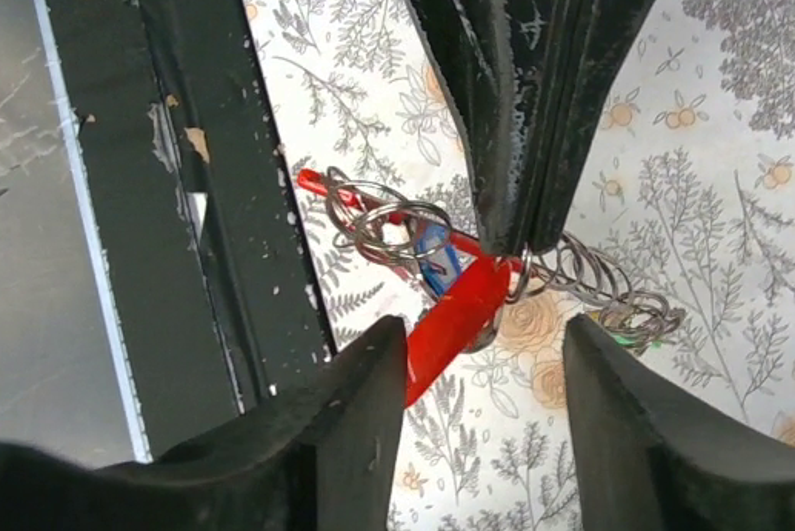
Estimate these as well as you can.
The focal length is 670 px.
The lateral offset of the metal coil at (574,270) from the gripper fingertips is 5 cm right.
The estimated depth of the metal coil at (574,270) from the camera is 37 cm.
